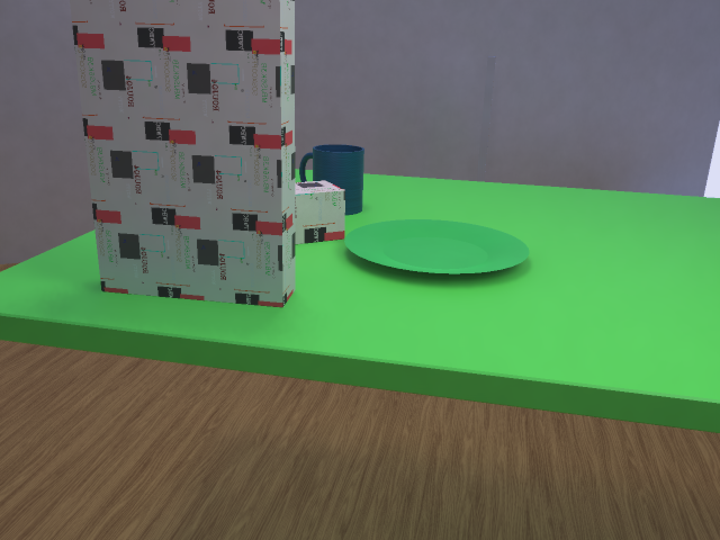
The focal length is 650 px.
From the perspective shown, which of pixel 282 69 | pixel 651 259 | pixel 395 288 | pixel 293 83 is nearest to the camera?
pixel 282 69

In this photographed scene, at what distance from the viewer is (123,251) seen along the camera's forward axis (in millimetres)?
674

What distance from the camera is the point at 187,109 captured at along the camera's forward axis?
614 mm

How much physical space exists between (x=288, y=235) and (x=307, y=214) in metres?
0.206

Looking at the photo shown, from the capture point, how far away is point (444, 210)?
3.536ft

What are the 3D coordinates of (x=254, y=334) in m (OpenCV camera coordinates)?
(-0.098, 0.060, 0.604)

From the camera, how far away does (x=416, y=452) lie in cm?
200.4

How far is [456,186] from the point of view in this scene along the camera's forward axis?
4.168 ft

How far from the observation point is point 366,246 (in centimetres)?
83.7

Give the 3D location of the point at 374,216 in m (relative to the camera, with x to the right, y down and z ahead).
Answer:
(0.022, -0.085, 1.029)

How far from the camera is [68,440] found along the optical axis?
6.599 feet

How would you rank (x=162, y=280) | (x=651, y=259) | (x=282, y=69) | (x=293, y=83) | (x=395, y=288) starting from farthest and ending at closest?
(x=651, y=259) → (x=395, y=288) → (x=162, y=280) → (x=293, y=83) → (x=282, y=69)

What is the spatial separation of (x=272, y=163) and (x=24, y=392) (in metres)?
2.056

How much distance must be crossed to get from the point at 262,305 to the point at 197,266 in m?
0.078

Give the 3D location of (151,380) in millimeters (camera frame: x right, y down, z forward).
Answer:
(-766, 406, 2375)

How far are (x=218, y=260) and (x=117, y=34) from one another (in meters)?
0.232

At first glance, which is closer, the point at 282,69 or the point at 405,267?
the point at 282,69

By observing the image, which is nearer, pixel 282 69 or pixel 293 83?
pixel 282 69

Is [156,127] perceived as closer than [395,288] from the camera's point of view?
Yes

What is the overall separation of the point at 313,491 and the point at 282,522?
0.483 ft

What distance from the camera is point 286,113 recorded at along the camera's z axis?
0.620 metres

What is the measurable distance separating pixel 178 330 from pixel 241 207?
0.436ft

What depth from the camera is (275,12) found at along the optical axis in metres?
0.573
